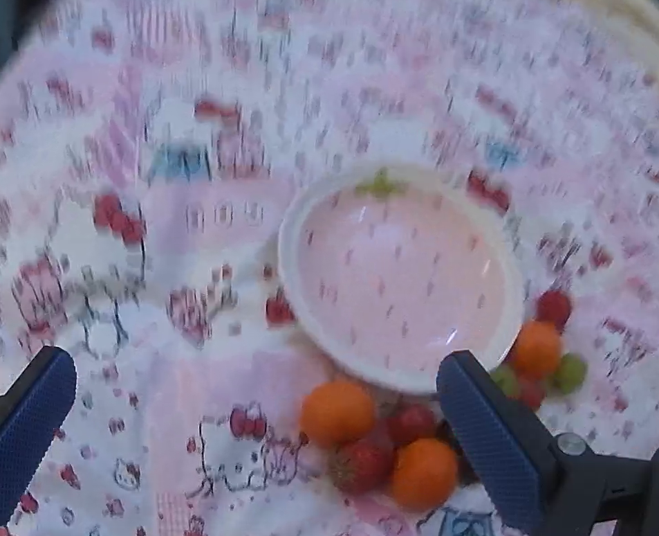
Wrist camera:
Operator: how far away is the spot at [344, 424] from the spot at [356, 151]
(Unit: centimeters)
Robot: 24.3 centimeters
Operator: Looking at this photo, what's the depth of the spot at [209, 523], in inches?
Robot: 8.0 inches
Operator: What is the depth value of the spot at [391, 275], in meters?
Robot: 0.334 meters
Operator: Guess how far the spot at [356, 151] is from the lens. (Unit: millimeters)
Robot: 376 millimeters
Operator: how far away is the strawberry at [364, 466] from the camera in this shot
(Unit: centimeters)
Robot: 22.2 centimeters
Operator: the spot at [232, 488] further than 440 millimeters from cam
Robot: Nope
